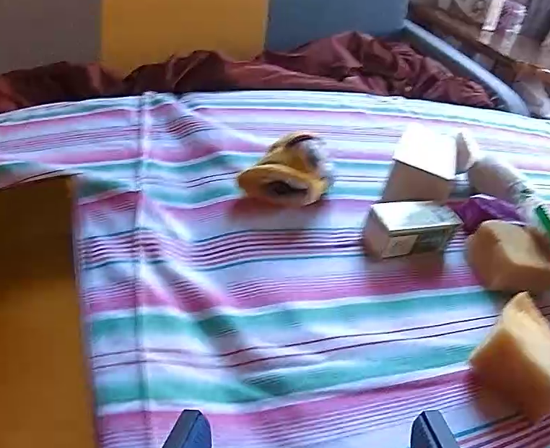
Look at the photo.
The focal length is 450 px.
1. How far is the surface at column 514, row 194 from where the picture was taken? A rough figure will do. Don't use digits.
Thirty-nine centimetres.
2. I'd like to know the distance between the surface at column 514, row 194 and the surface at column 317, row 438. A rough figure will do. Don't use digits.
Thirty-two centimetres.
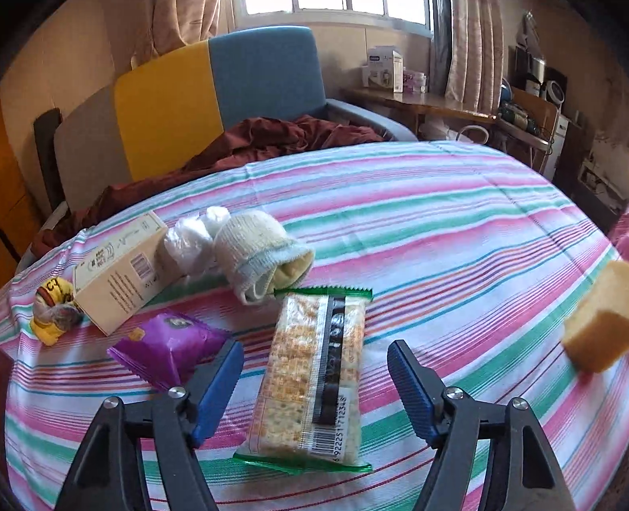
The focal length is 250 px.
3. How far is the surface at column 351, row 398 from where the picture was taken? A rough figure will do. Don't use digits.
Nine centimetres.
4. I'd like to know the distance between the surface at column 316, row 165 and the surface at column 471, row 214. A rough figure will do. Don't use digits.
Twenty-one centimetres.
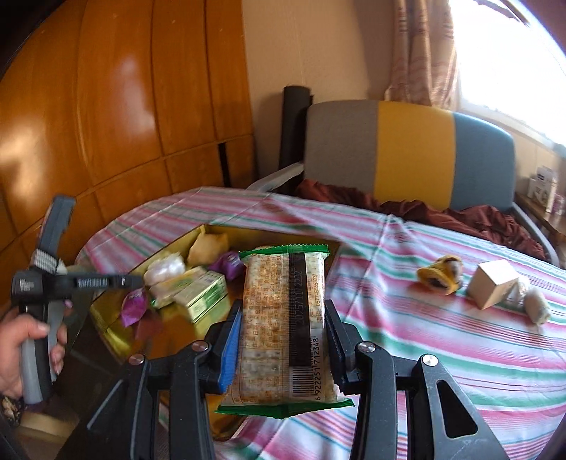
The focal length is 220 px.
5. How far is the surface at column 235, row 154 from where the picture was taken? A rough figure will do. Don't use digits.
One hundred twenty-six centimetres.
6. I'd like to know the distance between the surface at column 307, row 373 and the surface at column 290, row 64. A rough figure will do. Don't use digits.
One hundred fifty-four centimetres.
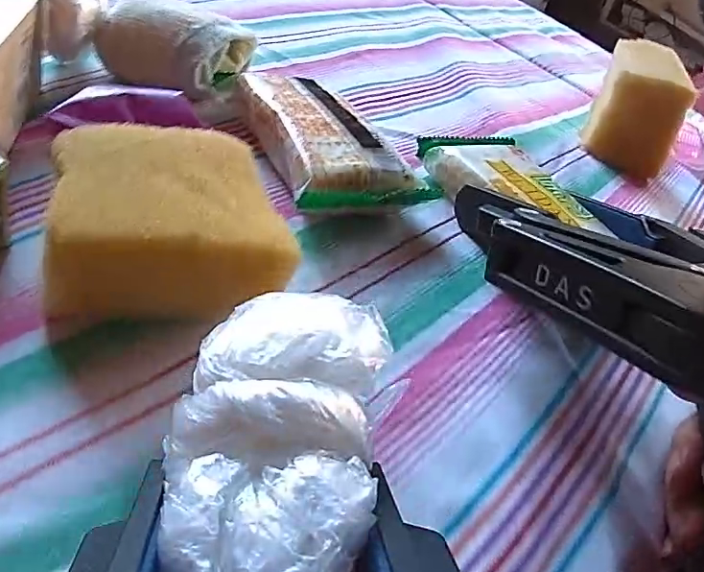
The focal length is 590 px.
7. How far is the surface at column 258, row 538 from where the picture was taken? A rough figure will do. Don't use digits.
Nine centimetres.
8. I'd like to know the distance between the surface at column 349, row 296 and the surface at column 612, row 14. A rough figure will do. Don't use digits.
Two hundred seventy-two centimetres.
